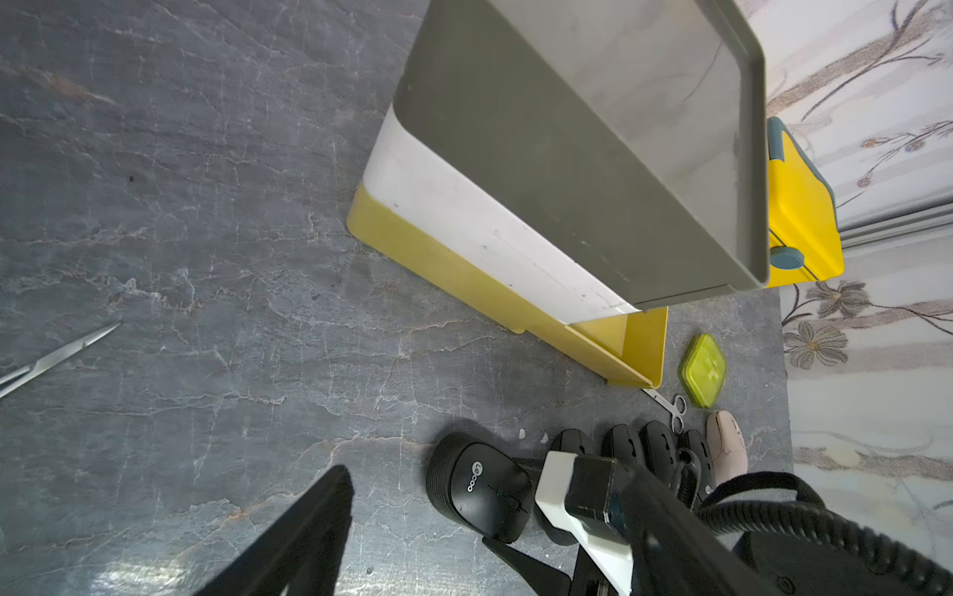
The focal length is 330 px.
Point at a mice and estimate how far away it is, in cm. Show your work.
Position in the image: (481, 491)
Opposite edges: (429, 461), (530, 512)
Size in pixels = √((530 − 429)² + (512 − 461)²) = 113 px
Physical size ≈ 9.5 cm
Distance from the camera = focal length × physical size / size in pixels = 330 × 9.5 / 113 = 27.7 cm
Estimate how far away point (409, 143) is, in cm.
16.1
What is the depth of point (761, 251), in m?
0.184
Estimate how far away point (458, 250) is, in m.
0.235
